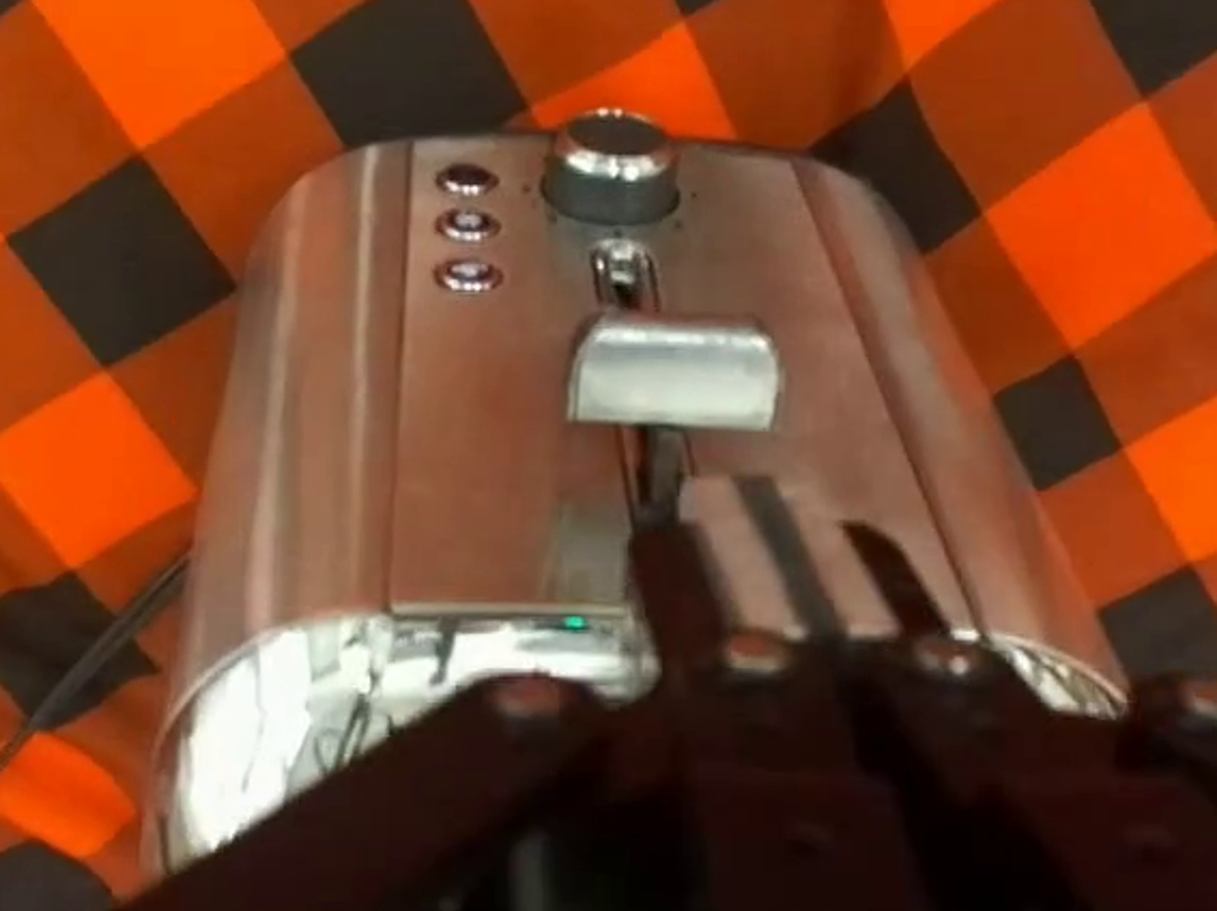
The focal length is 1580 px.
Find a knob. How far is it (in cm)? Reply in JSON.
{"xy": [613, 160], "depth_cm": 30.4}
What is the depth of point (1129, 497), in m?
0.398
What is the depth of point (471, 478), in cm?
24.7
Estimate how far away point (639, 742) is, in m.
0.125
